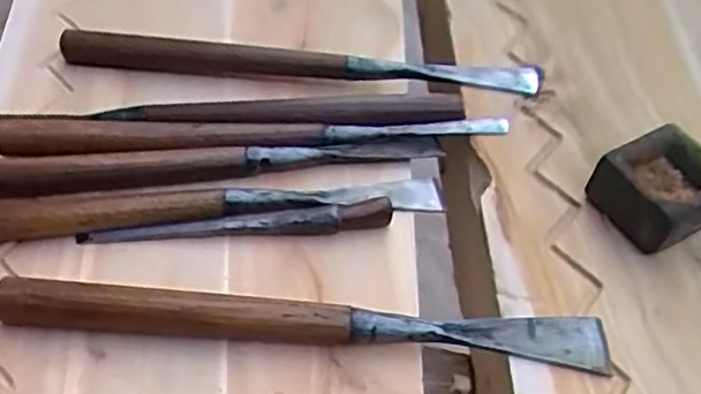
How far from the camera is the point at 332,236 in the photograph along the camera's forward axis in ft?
1.11

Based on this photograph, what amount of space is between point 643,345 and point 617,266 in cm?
4.1

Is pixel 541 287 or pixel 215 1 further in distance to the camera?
pixel 215 1

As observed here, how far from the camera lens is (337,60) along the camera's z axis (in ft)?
1.31

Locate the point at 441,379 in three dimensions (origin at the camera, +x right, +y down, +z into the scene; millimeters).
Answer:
(46, 92, 365)

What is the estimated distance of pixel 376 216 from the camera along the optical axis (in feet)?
1.13

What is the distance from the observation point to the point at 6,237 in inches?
12.60

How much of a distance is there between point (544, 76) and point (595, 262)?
121 millimetres

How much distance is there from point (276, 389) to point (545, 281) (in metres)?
0.13

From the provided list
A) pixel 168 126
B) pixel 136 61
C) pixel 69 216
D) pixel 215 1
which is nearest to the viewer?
pixel 69 216

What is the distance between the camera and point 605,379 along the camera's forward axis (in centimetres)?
29.6

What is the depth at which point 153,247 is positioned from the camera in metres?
0.33

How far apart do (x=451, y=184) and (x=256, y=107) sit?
0.354 ft

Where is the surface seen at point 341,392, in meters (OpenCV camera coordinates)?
(-0.004, 0.079, 0.291)

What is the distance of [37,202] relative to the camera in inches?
12.79

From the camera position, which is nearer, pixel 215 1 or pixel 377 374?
pixel 377 374

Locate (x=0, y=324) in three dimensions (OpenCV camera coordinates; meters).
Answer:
(-0.147, 0.054, 0.296)

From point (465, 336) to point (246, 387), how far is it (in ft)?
0.30

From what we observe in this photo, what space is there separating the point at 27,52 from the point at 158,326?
7.91 inches

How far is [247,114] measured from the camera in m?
0.37

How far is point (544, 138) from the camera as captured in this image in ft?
1.26

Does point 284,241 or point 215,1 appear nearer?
point 284,241

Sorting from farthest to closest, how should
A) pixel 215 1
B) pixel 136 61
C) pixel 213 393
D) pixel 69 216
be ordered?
pixel 215 1, pixel 136 61, pixel 69 216, pixel 213 393
